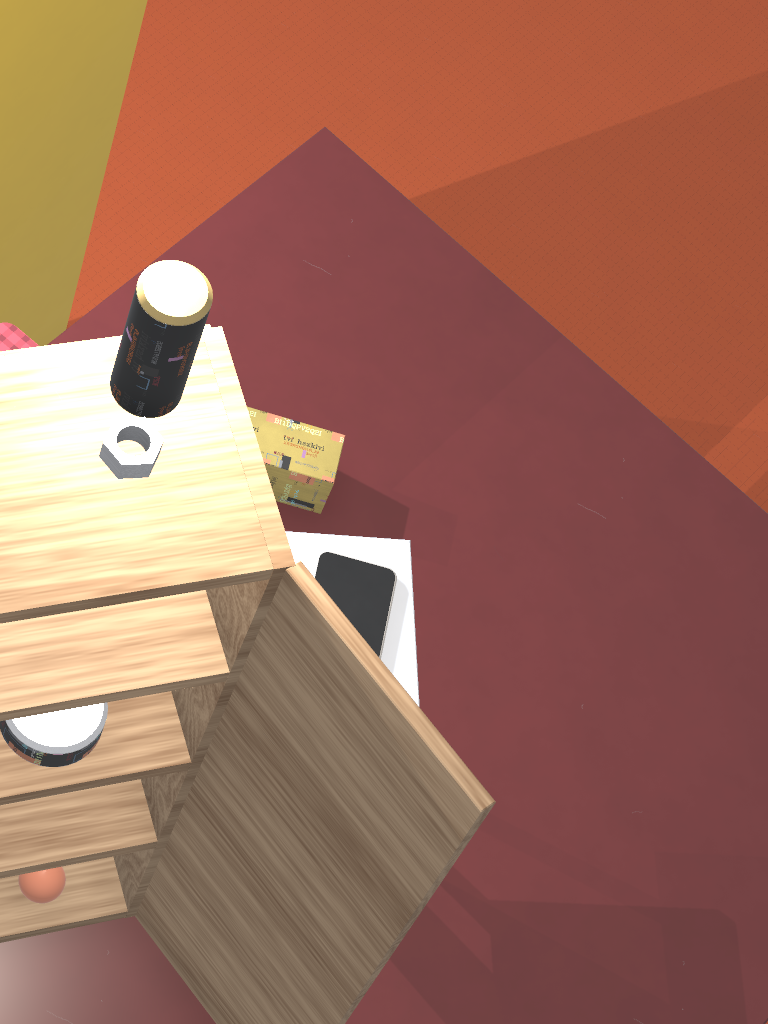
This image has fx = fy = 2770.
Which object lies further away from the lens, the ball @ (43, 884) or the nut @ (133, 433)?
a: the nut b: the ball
b
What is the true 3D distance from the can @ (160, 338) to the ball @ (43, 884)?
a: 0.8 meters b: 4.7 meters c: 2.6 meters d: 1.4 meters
a
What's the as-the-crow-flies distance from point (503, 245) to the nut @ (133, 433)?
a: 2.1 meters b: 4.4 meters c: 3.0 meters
a
